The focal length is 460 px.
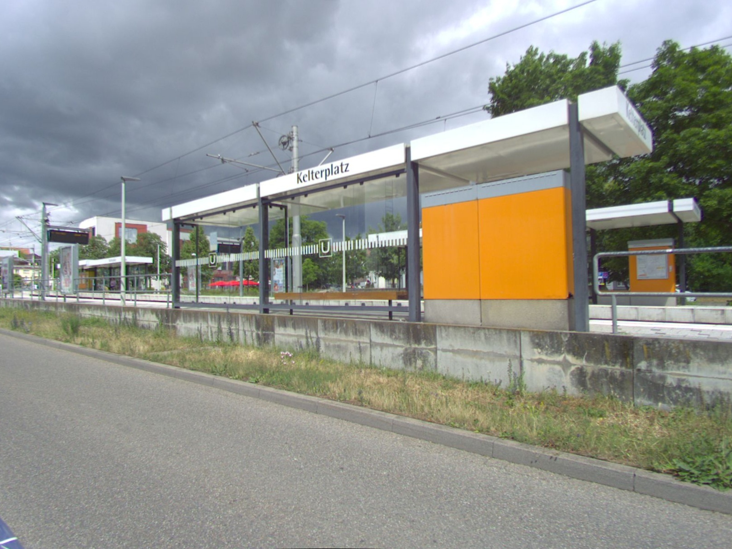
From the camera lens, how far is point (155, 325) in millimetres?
11971

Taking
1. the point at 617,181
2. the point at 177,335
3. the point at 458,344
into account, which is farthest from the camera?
the point at 617,181

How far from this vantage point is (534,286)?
5960 millimetres

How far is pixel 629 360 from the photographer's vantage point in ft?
16.9

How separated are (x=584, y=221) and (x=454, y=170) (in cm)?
259

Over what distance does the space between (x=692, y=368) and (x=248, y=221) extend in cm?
1021

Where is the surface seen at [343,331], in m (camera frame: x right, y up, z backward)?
(-0.38, -0.93, -7.71)

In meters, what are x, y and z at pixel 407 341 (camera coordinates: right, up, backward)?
(0.61, -0.97, -6.94)

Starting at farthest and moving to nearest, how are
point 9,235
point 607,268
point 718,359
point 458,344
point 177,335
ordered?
point 9,235, point 177,335, point 458,344, point 607,268, point 718,359

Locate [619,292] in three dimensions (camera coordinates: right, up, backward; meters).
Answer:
(2.81, -0.19, -5.31)

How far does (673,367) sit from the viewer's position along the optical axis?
4.90m

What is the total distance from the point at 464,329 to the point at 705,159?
17740mm

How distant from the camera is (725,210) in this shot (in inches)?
733

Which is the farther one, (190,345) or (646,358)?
(190,345)

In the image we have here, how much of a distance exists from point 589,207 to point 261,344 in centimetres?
626

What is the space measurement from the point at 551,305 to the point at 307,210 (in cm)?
651

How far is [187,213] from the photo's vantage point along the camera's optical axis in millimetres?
11032

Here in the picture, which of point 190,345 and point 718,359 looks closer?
point 718,359

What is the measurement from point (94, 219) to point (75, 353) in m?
78.5

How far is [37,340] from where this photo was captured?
10.8m

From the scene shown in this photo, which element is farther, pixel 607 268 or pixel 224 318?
pixel 224 318

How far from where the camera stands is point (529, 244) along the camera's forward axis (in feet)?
19.8

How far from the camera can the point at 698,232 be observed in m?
24.2
